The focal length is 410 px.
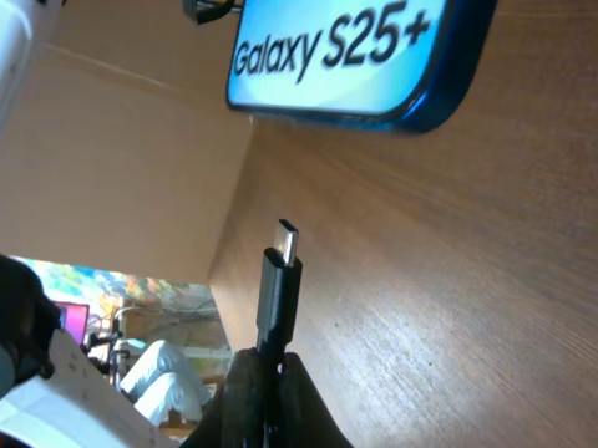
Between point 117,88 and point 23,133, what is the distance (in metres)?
0.183

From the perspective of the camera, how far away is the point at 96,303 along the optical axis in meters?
2.086

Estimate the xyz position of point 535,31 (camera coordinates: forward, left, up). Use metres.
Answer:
(0.300, -0.170, 0.139)

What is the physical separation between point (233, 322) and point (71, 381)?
42.9 centimetres

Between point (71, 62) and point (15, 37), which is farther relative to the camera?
point (71, 62)

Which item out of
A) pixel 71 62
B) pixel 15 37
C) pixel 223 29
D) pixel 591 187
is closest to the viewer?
pixel 15 37

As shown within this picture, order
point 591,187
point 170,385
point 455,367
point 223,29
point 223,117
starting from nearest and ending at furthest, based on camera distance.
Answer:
1. point 591,187
2. point 455,367
3. point 223,29
4. point 223,117
5. point 170,385

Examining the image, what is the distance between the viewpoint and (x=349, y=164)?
480 mm

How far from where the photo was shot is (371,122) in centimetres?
6.2

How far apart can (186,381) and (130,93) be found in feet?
4.342

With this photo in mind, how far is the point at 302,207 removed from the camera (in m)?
0.566

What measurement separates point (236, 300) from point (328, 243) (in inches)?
11.83

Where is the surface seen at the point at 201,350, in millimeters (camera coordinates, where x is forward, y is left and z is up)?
(2075, 510, -657)

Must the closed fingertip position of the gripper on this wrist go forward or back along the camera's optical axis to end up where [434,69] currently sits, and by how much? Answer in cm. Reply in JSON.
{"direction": "back", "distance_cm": 4.0}

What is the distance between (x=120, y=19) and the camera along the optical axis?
66.0 cm

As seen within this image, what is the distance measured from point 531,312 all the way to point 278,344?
231mm

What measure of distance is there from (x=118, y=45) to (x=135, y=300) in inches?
69.72

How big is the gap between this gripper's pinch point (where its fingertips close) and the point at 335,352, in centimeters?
36.0

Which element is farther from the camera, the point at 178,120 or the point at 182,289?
the point at 182,289

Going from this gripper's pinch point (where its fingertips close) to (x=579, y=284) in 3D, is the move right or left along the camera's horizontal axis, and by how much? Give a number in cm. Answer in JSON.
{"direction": "right", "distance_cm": 16.9}

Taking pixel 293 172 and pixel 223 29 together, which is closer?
pixel 293 172

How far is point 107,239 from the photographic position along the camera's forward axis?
80.5 centimetres

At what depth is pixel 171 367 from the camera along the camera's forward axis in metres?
1.663

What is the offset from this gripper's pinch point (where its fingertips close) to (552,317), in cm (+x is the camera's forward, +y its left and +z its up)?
(15.8, -15.9, -2.3)

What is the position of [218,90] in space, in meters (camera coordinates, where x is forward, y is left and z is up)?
(0.762, 0.154, 0.256)

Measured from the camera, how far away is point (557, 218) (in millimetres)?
262

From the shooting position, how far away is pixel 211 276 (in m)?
0.884
